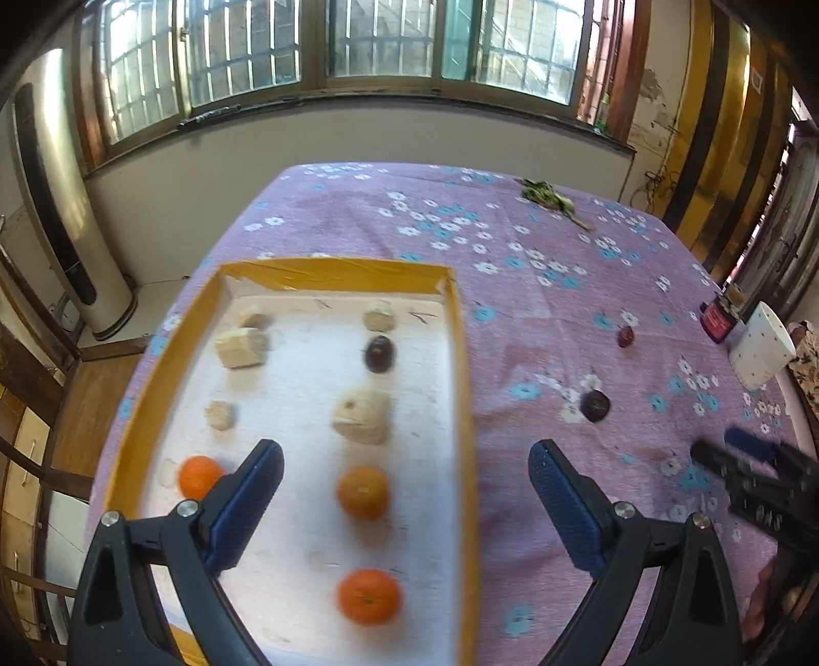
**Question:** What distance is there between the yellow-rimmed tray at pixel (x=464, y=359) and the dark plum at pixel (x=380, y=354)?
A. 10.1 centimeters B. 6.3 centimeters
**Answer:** B

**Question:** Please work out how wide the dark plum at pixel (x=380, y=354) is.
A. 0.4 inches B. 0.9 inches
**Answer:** B

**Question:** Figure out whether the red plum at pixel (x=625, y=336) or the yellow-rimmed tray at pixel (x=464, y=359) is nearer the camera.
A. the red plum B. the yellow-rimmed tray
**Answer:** B

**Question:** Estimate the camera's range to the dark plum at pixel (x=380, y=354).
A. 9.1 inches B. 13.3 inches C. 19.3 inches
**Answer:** A

